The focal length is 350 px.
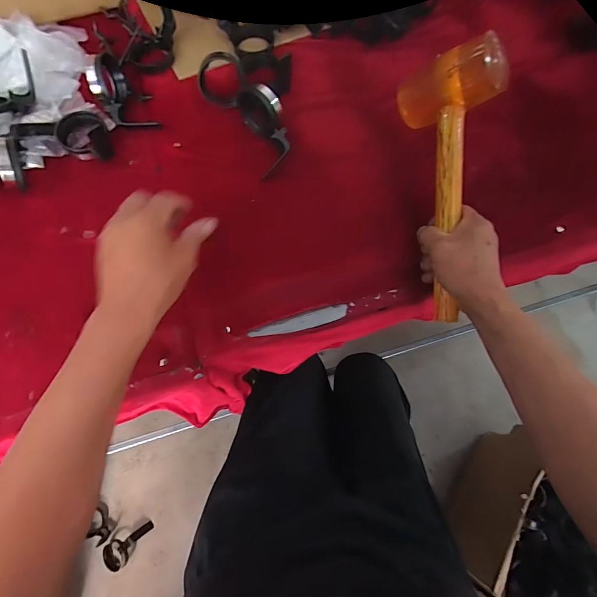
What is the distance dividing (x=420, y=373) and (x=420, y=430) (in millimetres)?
222

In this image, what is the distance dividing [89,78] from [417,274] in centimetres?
54.3

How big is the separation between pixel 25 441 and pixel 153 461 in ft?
2.736

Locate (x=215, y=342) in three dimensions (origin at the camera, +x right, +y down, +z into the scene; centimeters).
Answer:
(-10.3, 5.5, 43.6)

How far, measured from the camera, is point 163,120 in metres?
0.558

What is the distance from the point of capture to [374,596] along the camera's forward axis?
0.349m

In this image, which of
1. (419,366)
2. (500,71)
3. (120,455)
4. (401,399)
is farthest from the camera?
(419,366)

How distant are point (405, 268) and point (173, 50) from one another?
53.7 cm

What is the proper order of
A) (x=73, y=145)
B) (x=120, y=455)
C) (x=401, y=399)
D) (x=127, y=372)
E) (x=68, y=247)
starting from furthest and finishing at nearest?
(x=120, y=455) > (x=401, y=399) > (x=73, y=145) > (x=68, y=247) > (x=127, y=372)

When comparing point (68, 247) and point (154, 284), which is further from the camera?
point (68, 247)

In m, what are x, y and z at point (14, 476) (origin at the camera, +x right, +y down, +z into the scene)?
(-0.214, 0.134, 0.265)

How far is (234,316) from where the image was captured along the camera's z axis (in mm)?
450

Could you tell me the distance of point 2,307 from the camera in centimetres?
44.6

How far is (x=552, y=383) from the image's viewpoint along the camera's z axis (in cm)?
33.3

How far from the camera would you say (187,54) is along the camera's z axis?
595 millimetres

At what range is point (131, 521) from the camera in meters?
0.953

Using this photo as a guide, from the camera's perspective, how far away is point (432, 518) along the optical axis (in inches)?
19.42

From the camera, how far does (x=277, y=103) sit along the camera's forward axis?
50.3 centimetres

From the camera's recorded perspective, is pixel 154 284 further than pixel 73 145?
No

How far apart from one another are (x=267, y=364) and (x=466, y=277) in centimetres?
28.2

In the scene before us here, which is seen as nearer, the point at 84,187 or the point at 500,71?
the point at 500,71

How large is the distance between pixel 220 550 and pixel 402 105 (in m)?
0.629

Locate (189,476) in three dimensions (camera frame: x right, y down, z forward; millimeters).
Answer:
(-306, 499, 982)
